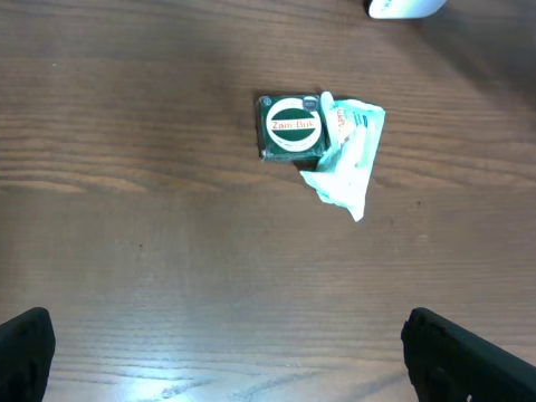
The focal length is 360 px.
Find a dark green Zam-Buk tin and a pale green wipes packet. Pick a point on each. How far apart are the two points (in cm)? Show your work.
Dark green Zam-Buk tin: at (293, 134), depth ≈ 36.1 cm
Pale green wipes packet: at (340, 179), depth ≈ 34.6 cm
Offset across the image ≈ 6.2 cm
Depth offset = 36.1 − 34.6 = 1.5 cm
Total distance = √(offset across the image² + depth offset²) = √(6.2² + 1.5²) = 6.4 cm
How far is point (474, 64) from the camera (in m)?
0.42
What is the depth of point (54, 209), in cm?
35.2
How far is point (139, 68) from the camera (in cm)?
38.3
